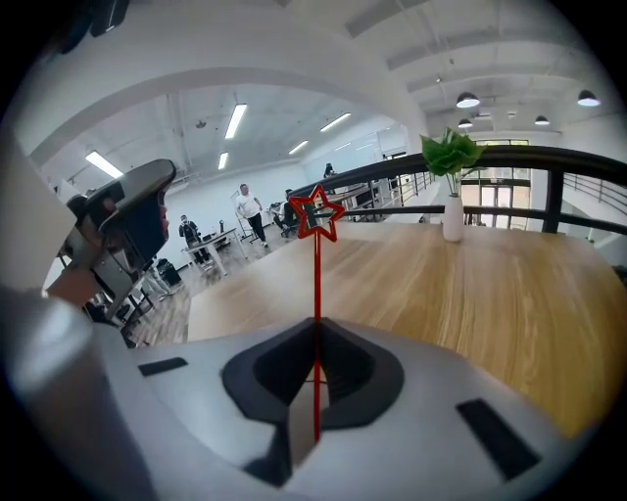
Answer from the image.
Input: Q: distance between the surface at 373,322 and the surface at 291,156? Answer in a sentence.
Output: The Euclidean distance from the surface at 373,322 to the surface at 291,156 measures 758.3cm.
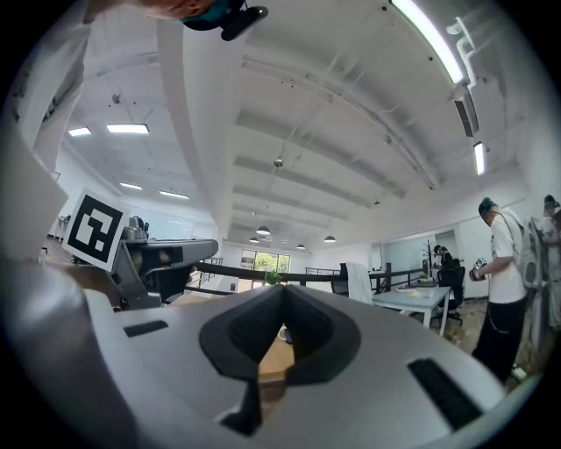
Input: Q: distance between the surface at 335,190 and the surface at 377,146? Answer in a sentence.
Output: The Euclidean distance from the surface at 335,190 to the surface at 377,146 measures 214.1cm.
